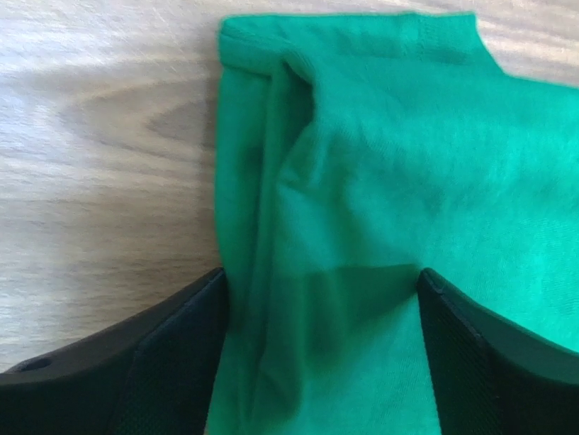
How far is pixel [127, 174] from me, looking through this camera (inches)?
6 in.
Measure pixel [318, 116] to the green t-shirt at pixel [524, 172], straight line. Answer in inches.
3 in.
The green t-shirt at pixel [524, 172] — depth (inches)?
5 in.
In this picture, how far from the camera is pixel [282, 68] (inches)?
5 in.
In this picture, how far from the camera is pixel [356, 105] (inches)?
5 in.
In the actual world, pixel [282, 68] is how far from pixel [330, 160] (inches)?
1 in.
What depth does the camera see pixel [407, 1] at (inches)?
6 in.
